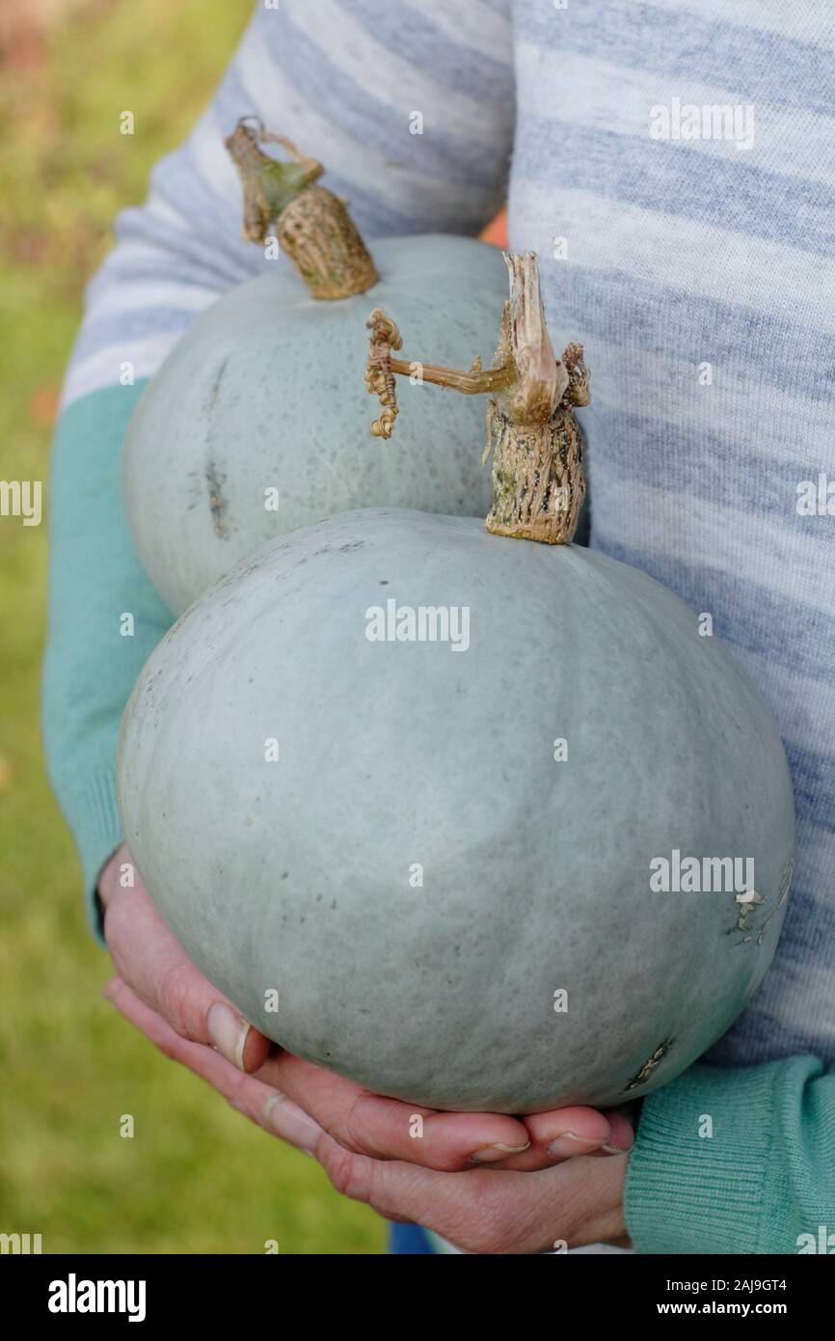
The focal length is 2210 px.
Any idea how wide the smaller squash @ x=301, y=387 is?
0.154 meters
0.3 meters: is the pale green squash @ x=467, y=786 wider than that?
no
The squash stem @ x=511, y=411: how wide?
0.072 meters
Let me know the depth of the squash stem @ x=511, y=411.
0.714 meters
